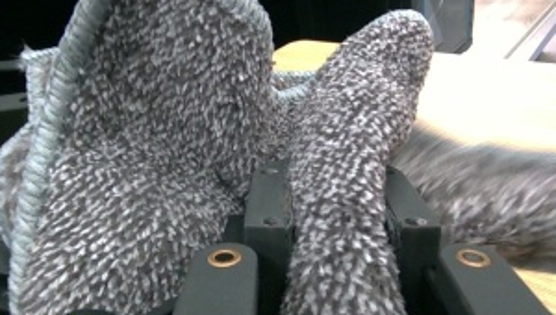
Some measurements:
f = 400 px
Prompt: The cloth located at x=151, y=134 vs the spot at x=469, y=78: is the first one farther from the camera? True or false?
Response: False.

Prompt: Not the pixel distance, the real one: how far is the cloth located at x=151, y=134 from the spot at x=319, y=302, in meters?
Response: 0.058 m

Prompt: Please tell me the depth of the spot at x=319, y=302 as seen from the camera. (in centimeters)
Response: 7.0 cm.

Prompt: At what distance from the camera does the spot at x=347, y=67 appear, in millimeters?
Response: 105 mm or so.

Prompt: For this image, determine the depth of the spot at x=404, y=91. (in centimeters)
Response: I'd say 10.5 cm.

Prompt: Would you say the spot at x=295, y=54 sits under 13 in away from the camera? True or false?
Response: False.

